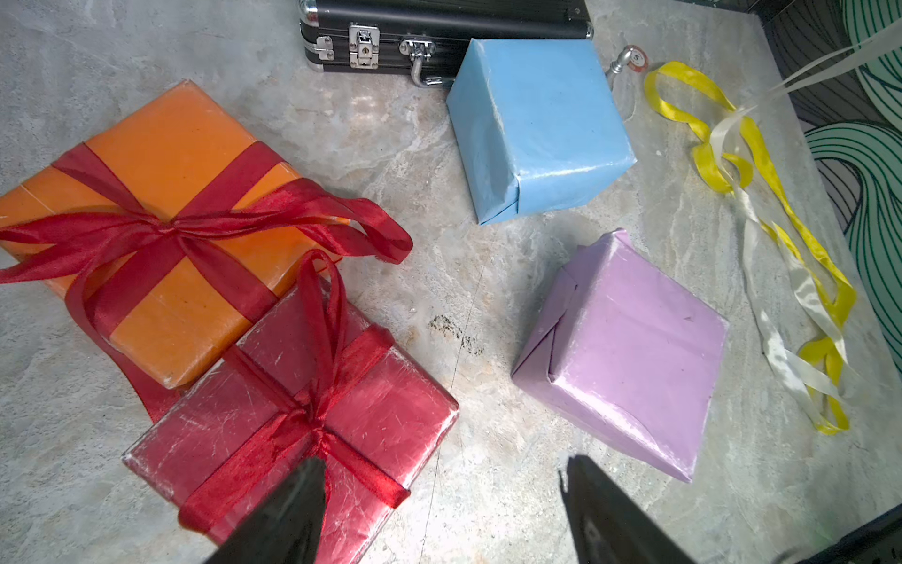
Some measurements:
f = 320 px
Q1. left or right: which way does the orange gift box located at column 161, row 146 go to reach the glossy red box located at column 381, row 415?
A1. Right.

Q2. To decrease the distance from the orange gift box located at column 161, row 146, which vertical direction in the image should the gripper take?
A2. Up.

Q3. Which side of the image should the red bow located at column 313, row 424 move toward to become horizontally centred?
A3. Right.

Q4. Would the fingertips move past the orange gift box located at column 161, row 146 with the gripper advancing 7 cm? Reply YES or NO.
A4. NO.

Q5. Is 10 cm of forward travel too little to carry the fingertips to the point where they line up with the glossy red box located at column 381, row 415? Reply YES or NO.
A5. NO.

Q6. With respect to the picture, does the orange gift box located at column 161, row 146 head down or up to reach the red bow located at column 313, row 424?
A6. Down.

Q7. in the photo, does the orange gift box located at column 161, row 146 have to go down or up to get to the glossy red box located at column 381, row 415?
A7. Down.

